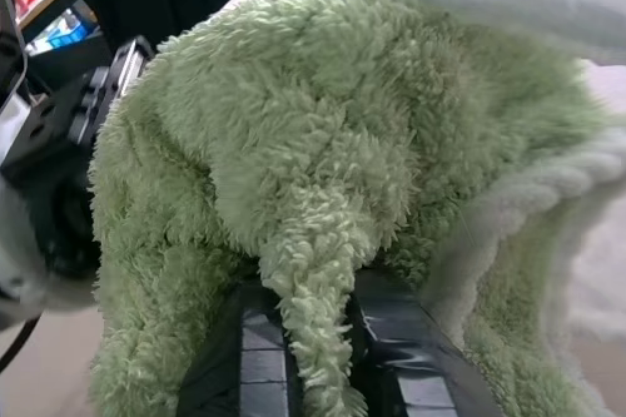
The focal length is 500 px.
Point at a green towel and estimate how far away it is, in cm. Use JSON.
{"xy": [317, 135], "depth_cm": 7.5}
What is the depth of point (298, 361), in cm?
6.2
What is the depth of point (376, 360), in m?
0.06
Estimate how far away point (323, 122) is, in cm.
7.6
